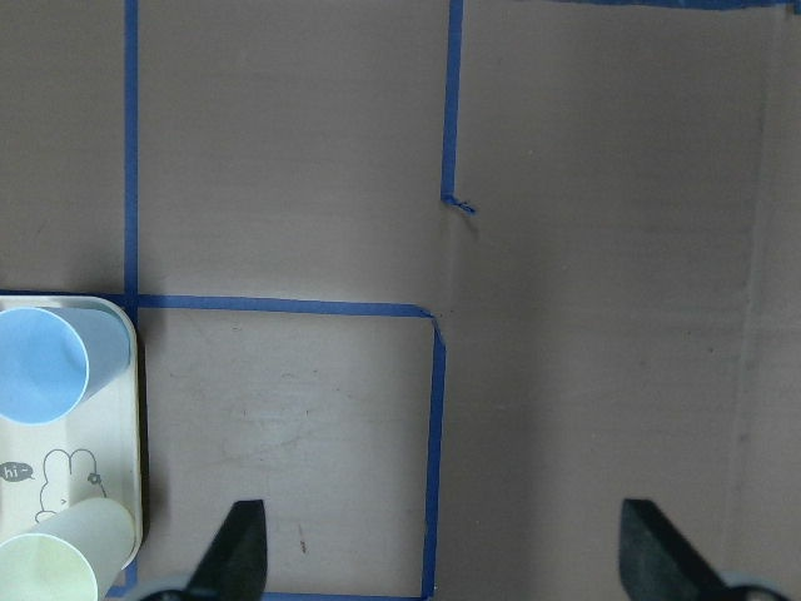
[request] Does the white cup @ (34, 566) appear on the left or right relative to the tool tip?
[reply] Left
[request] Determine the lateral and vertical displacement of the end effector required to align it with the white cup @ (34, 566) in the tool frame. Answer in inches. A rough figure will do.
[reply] Left 11 inches, then down 7 inches
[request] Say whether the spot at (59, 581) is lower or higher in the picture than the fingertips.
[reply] Lower
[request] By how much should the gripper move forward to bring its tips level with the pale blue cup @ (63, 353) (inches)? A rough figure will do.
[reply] 11 inches
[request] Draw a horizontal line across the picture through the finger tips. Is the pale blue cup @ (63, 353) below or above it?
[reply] Above
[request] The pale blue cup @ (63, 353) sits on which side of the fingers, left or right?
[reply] Left
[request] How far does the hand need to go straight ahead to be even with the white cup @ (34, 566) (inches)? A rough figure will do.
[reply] 10 inches
